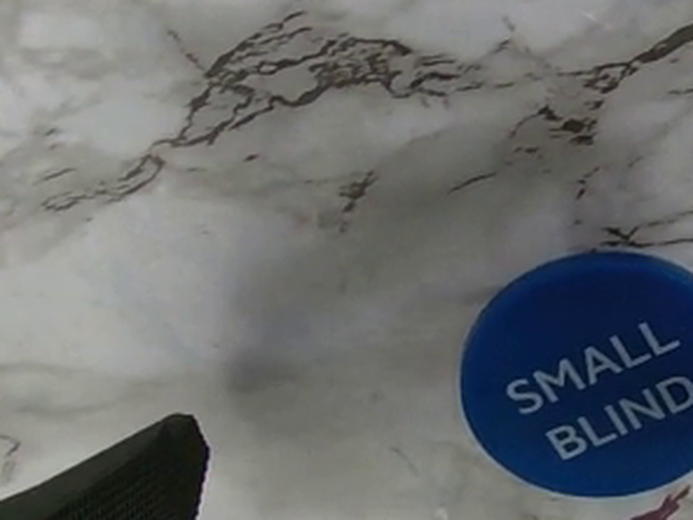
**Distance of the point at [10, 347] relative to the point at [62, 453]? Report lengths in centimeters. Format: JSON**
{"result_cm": 2.3}

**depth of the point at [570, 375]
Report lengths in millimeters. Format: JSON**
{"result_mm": 149}

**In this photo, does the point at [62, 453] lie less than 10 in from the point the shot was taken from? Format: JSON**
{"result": true}

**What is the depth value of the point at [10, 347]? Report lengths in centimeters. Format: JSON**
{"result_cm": 16.8}

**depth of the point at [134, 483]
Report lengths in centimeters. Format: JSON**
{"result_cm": 12.7}

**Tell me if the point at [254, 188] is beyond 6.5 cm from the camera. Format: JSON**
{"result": true}

